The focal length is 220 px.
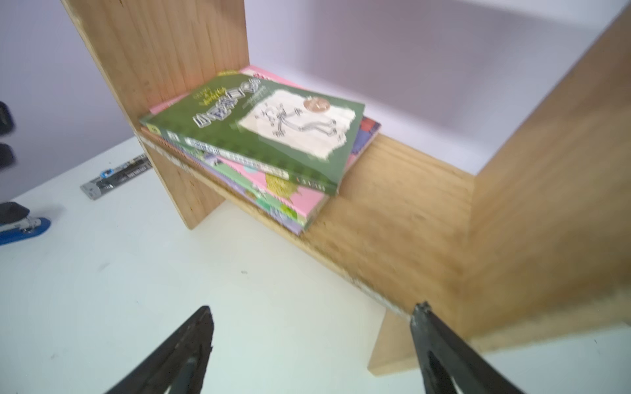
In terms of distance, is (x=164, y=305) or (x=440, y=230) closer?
(x=440, y=230)

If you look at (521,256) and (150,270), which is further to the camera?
(150,270)

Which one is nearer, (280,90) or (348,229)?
(348,229)

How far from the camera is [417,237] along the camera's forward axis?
0.22 metres

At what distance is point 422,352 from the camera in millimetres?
88

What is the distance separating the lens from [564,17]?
271 millimetres

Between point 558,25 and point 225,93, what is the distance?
428 millimetres

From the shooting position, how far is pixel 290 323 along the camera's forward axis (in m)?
0.34

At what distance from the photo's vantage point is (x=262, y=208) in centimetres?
21.0

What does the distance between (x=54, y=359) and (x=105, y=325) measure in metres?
0.06

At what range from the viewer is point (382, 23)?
0.37 meters

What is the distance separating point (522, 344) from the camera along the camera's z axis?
0.416 feet

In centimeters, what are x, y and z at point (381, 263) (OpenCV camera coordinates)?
(6.3, 5.8, 19.5)

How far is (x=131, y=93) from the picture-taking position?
230 millimetres

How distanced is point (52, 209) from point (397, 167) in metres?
0.64

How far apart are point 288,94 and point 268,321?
313 mm

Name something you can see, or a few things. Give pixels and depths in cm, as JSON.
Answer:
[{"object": "thin pink books", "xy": [297, 201], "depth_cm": 19.2}, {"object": "green book", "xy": [218, 137], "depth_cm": 22.5}]

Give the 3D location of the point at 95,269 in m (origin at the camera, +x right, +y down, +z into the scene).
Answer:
(-0.358, 0.120, 0.370)
